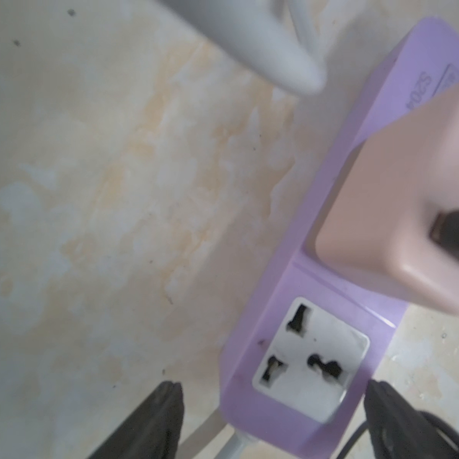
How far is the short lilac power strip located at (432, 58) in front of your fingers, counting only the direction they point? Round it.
I'd say 5 centimetres.

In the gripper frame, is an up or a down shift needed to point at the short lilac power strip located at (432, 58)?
It's up.

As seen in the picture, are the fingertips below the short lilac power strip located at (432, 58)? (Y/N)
Y.

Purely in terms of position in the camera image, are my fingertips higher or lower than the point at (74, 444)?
The fingertips are higher in the camera image.

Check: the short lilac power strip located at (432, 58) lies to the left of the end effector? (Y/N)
N

